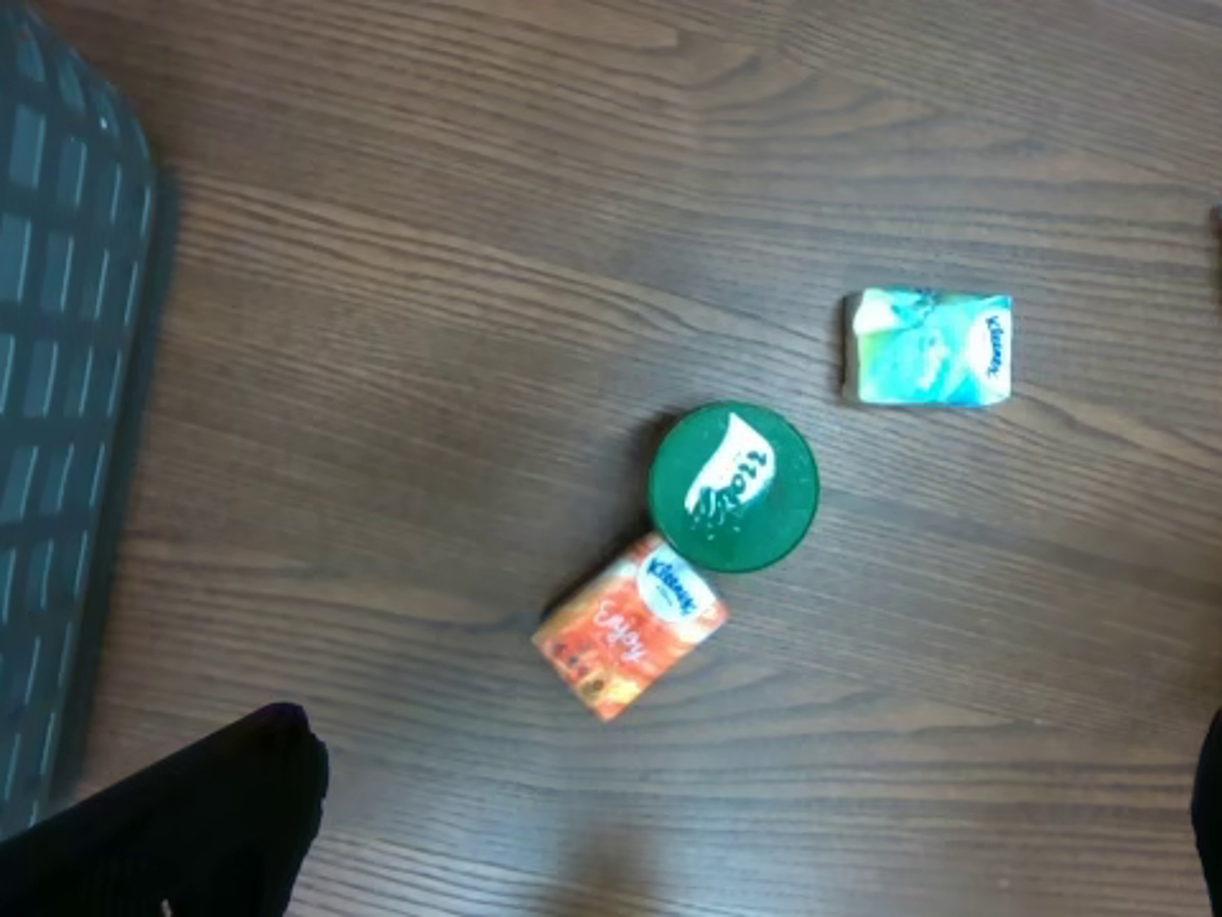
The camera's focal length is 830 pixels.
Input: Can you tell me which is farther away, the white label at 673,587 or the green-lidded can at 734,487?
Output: The white label is the more distant one.
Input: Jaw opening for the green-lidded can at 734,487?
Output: Somewhere near 6.3 centimeters.
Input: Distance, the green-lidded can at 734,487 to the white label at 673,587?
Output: Somewhere around 8.0 centimeters.
